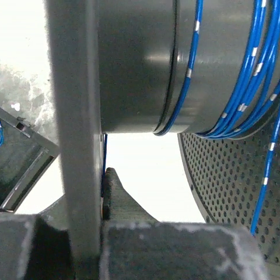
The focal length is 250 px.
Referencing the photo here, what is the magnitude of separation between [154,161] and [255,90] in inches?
12.58

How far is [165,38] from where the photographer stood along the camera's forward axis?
0.077 m

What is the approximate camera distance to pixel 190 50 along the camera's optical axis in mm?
78

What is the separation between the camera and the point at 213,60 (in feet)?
0.264

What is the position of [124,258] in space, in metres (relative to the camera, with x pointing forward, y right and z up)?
(0.030, -0.002, -0.014)

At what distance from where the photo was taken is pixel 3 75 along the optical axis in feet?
1.073

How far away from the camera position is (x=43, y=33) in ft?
1.113

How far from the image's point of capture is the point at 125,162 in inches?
15.25

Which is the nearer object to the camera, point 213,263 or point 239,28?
point 213,263

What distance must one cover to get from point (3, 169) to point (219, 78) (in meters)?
0.336

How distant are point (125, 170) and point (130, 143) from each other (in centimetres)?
4.3

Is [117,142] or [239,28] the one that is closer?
[239,28]

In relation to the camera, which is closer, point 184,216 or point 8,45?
point 8,45

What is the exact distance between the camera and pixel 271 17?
8.0 cm

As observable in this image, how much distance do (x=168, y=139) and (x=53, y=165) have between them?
7.14 inches

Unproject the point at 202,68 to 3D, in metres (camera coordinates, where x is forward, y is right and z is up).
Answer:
(0.081, 0.019, 0.022)

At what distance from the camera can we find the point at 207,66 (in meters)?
0.081

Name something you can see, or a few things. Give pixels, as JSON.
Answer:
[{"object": "black spool", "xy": [135, 64]}]
